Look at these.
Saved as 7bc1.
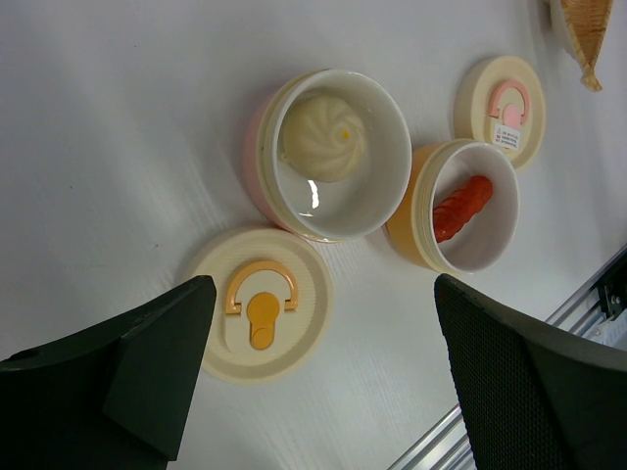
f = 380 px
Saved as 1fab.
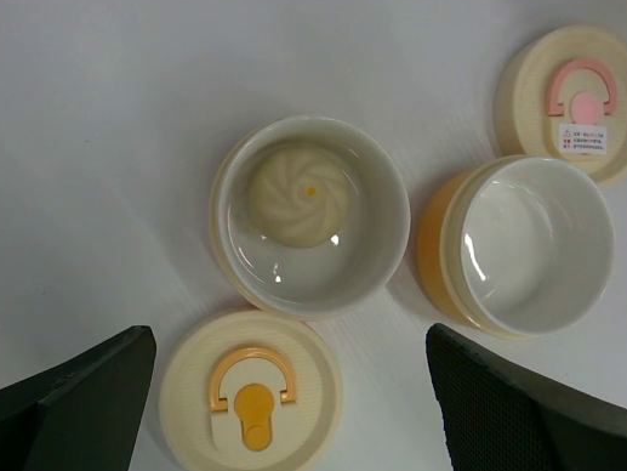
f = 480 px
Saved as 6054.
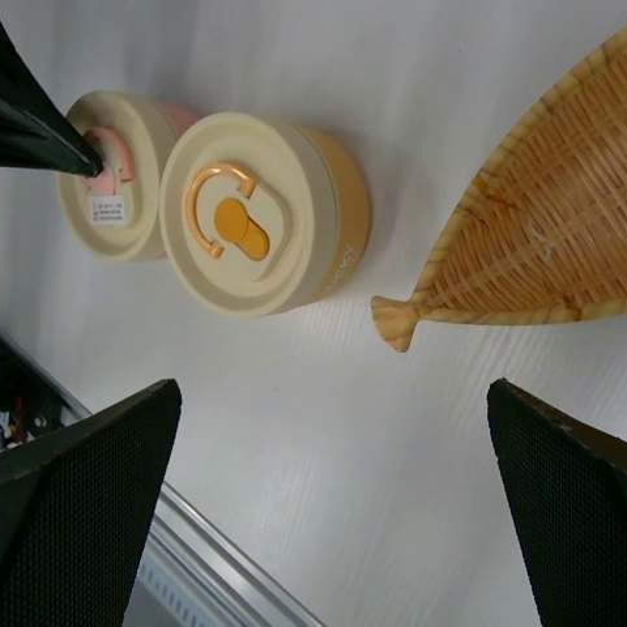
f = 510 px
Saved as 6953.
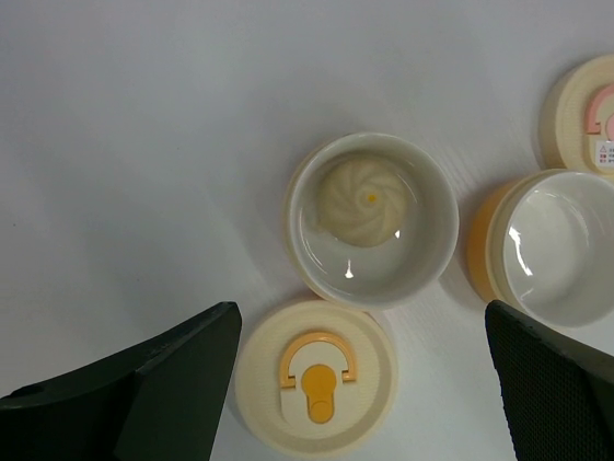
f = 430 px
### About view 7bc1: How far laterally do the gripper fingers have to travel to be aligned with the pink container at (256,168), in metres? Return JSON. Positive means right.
{"right_m": -0.040}

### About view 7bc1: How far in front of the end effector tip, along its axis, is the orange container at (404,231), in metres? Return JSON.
{"result_m": 0.123}

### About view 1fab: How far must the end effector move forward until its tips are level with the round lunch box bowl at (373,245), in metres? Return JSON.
{"result_m": 0.117}

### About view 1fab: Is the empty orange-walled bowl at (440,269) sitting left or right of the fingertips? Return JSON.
{"result": "right"}

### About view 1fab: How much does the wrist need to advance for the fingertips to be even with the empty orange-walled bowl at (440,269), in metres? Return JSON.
{"result_m": 0.108}

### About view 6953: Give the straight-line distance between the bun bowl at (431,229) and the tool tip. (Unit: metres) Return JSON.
{"result_m": 0.156}

